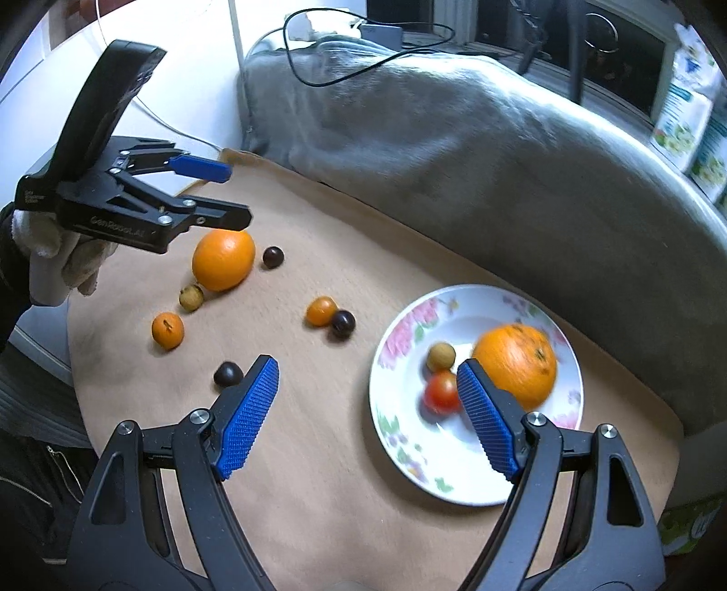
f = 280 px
Input: Looking at this photo, what's the depth of the tomato @ 440,390? Tell me briefly.
Output: Around 0.186 m.
Input: From where the camera sits, does the loose orange @ 223,259 lie nearer than the plate @ 409,454? Answer yes or no.
Output: No
Input: At what distance from the camera does the tangerine @ 167,330 appear? Answer in a sentence.
Output: The camera is 0.222 m from the tangerine @ 167,330.
Input: How far does the tabletop @ 317,454 lie from the point of view of this shot? Answer in a sentence.
Output: It's 0.184 m away.
Input: What's the depth of the spot at pixel 573,122 in this frame? Tell me briefly.
Output: Around 0.124 m.
Input: Pick the farther one: the spot at pixel 227,267 or the tan fruit @ 440,356. Answer in a sentence.
Output: The spot at pixel 227,267 is farther.
